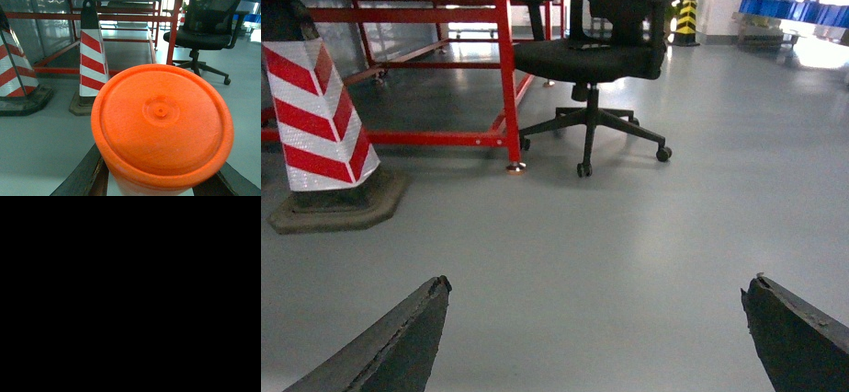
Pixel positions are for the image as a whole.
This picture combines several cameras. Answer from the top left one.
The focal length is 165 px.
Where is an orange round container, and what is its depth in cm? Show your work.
Pixel: (162, 127)
Edge pixels: (102, 156), (221, 97)
Size in the image = sqrt((221 - 102)^2 + (156 - 97)^2) = 133 px
True size ≈ 5.1 cm
Distance = focal length * true size / size in the image = 165 * 5.1 / 133 = 6.3 cm
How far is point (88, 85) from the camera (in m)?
1.070
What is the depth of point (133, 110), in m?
0.062
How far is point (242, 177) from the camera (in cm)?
6.5
